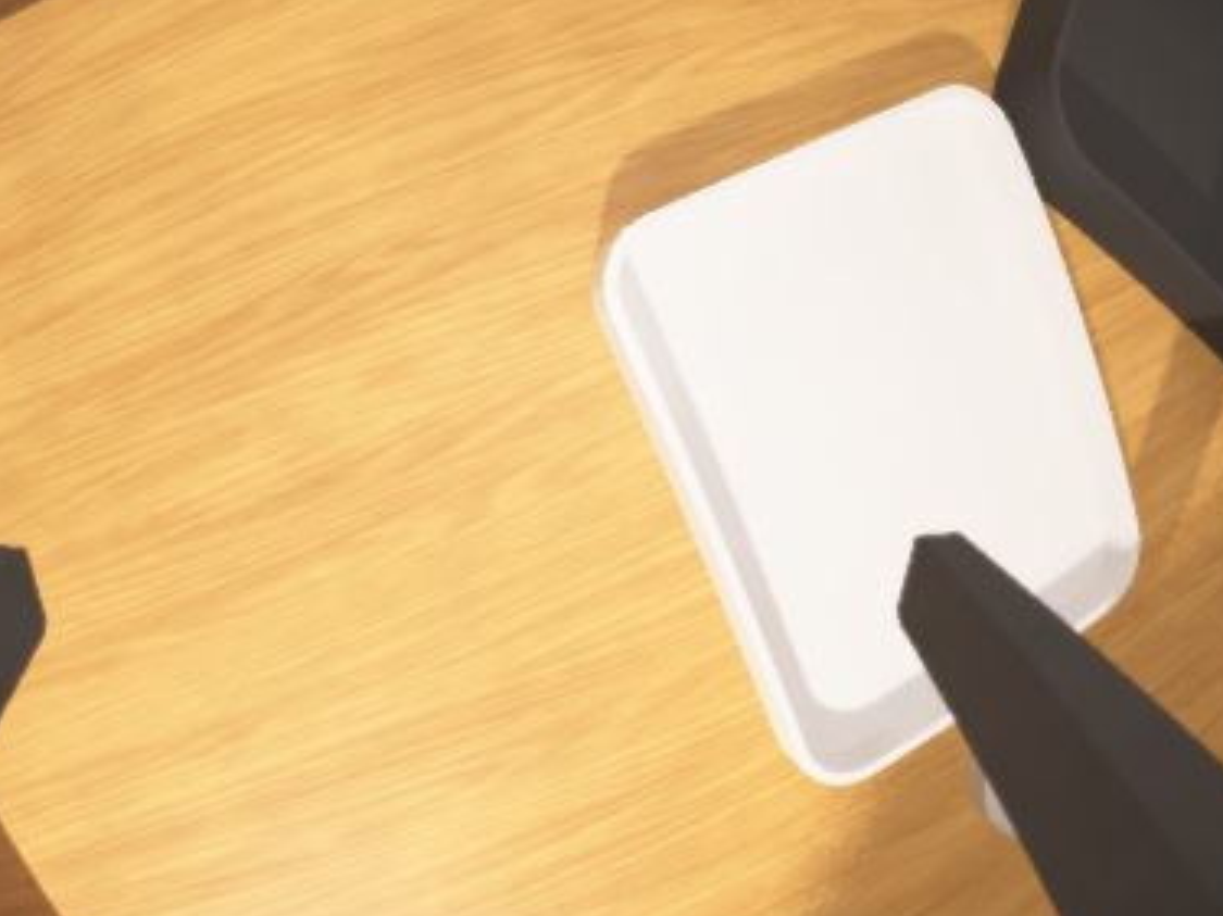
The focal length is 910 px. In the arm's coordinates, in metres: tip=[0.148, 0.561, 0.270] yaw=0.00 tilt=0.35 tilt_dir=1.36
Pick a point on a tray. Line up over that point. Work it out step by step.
Tray: pixel (869, 405)
Spot straight below the gripper: (419, 423)
Offset right in the picture ~ 0.182 m
Offset up in the picture ~ 0.004 m
Picture right, in the arm's axes = (cos(yaw), sin(yaw)) = (cos(0.00), sin(0.00)) = (1.000, 0.000)
Picture up, in the arm's axes = (-sin(yaw), cos(yaw)) = (0.000, 1.000)
Move = offset right * picture right + offset up * picture up = 0.182 * (1.000, 0.000) + 0.004 * (0.000, 1.000) = (0.182, 0.004) m
New position = tip + move = (0.148, 0.561) + (0.182, 0.004) = (0.330, 0.565) m
Distance to move = sqrt(0.182**2 + 0.004**2) = 0.182 m
Already lined up (within 0.02 m)? 0.182 >= 0.02, so no
